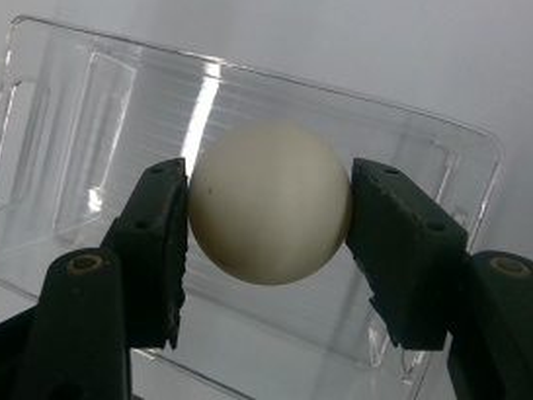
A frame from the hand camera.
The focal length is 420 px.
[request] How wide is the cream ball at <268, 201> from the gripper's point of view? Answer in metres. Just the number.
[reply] 0.037
